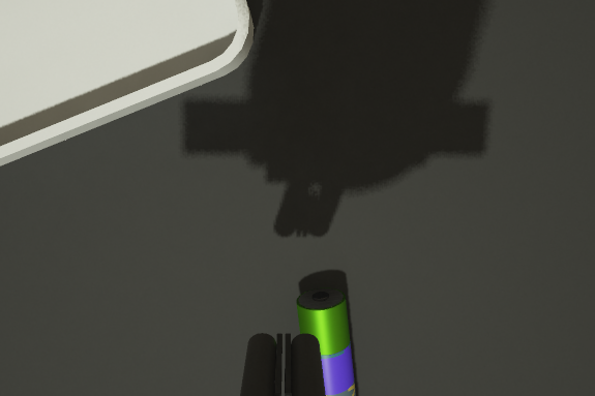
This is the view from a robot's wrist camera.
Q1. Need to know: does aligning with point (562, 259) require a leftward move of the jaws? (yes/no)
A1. No.

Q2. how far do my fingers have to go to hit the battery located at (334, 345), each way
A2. Roughly 2.0 cm right, 2.2 cm down and 3.5 cm forward.

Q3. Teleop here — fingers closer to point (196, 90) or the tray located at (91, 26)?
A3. Point (196, 90), it's closer.

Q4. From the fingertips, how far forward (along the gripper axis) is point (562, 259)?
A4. 5.9 cm or so.

